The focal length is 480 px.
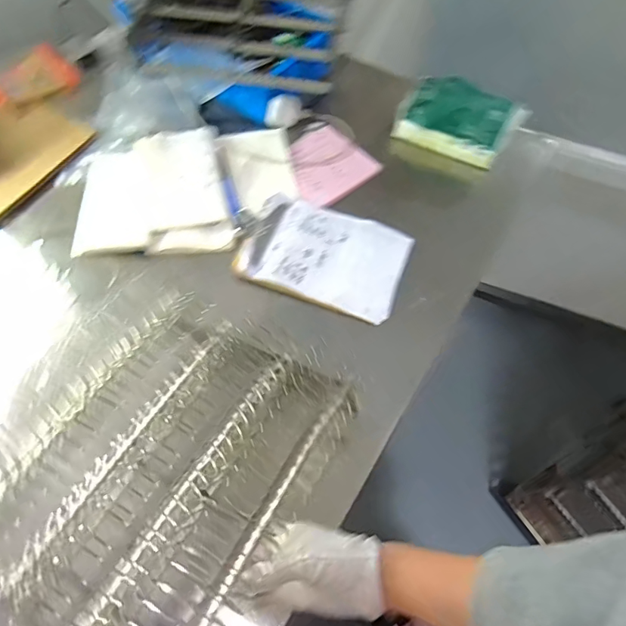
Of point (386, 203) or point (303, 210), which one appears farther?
point (386, 203)

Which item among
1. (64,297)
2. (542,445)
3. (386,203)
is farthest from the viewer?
(542,445)

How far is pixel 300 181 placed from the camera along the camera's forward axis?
719 millimetres

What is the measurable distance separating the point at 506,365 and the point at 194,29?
3.803ft

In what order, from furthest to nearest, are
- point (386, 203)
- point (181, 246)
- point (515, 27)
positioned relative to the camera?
1. point (515, 27)
2. point (386, 203)
3. point (181, 246)

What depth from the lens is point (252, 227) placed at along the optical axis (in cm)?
66.2

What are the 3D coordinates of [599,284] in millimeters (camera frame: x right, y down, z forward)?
(737, -75, 1261)

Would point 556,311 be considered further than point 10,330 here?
Yes

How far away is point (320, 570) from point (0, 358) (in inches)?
22.03

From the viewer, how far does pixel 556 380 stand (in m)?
1.394

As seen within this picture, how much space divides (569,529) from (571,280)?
61.5cm

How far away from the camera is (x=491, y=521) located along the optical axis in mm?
1245

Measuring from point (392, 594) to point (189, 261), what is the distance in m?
0.475

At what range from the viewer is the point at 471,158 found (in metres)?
0.748

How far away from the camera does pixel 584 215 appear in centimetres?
107.5

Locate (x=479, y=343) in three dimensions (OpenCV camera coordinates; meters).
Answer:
(0.475, 0.086, 1.386)

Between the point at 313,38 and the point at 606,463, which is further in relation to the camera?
the point at 606,463

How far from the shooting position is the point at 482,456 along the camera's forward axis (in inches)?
52.57

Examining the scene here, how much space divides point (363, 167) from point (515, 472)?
1.007 m

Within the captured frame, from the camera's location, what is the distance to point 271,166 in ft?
2.376

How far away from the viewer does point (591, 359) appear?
4.564ft

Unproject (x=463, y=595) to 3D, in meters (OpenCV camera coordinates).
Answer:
(0.114, 0.214, 0.372)

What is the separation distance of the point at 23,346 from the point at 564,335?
1356 mm
